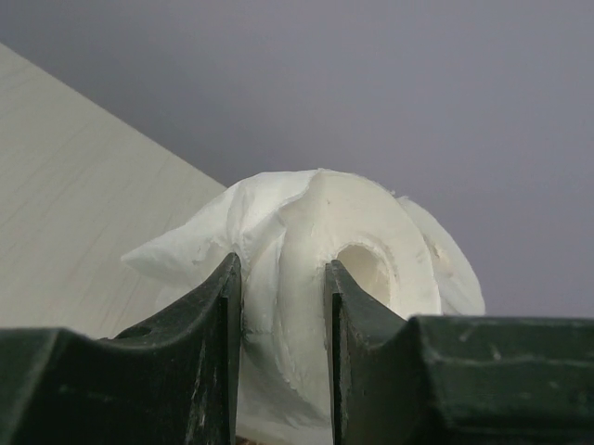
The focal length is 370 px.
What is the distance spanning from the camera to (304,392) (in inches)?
5.06

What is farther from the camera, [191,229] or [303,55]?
[303,55]

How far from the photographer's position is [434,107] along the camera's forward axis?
37.0cm

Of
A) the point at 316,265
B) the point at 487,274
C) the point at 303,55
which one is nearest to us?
the point at 316,265

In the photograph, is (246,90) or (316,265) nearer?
(316,265)

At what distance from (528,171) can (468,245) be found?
13.0 centimetres

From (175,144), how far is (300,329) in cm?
35.2

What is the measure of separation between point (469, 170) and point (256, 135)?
0.244 meters

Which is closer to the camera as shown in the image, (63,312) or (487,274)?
(63,312)

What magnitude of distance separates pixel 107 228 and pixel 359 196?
176mm

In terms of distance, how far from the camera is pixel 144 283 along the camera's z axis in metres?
0.239

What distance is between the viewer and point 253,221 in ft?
0.499

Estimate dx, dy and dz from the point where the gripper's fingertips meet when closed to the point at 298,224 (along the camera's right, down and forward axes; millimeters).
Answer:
(1, -15, 1)

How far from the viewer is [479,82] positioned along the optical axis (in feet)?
1.146

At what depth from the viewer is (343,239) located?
0.163 m

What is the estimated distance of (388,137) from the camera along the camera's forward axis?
399 millimetres

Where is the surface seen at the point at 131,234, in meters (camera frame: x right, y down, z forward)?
(-0.121, 0.010, 0.254)

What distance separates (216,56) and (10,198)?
0.747 ft

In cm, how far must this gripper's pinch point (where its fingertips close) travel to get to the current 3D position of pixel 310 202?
2.6

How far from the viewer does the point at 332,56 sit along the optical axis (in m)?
0.350

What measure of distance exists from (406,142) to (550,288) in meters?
0.340

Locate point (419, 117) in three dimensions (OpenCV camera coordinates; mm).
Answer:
(121, -107, 380)

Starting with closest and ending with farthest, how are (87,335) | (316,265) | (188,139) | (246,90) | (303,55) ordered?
(87,335), (316,265), (303,55), (246,90), (188,139)

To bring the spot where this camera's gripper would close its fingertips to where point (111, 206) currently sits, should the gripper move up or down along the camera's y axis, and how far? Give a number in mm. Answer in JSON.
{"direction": "up", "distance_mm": 26}

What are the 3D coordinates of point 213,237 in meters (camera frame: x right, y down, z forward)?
(-0.039, 0.008, 0.157)

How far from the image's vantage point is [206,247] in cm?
15.6

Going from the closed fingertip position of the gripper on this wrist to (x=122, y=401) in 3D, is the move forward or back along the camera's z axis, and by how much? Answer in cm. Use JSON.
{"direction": "back", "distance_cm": 10.4}
